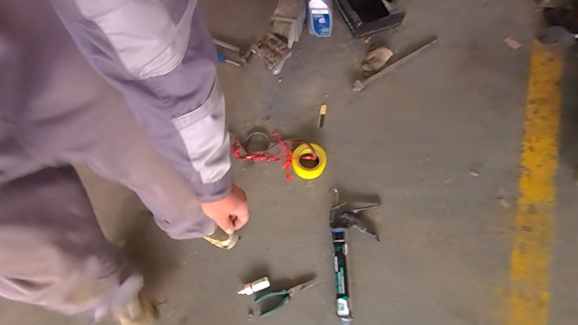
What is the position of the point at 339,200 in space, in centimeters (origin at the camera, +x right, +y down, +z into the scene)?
(16.5, 12.3, 98.6)

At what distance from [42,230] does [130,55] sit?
328 mm

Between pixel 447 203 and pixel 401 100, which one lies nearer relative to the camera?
pixel 447 203

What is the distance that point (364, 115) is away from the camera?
44.05 inches

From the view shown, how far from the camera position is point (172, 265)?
3.145 feet

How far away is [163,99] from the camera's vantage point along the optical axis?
0.36 m

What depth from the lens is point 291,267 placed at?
3.075 feet

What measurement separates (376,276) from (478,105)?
0.76 meters

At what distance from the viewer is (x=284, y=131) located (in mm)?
1093

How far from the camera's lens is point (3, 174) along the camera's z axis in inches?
15.64

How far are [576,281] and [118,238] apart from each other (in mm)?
1419

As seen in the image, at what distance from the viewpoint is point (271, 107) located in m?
1.12

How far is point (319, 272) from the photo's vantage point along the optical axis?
929 millimetres

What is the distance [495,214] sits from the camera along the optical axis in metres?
0.99

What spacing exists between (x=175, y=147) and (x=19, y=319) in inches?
35.74

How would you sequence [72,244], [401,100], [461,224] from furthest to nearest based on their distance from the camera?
[401,100] → [461,224] → [72,244]

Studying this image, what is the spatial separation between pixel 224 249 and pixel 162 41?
0.79 meters

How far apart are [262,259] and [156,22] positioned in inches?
31.53

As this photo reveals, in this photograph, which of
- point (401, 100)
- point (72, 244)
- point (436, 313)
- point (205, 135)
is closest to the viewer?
point (205, 135)

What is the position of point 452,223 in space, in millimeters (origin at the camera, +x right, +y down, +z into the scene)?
(532, 199, 986)

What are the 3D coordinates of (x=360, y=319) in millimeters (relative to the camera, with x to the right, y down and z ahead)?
(209, 459, 884)

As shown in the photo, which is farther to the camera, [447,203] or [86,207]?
[447,203]

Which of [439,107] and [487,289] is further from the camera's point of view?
[439,107]
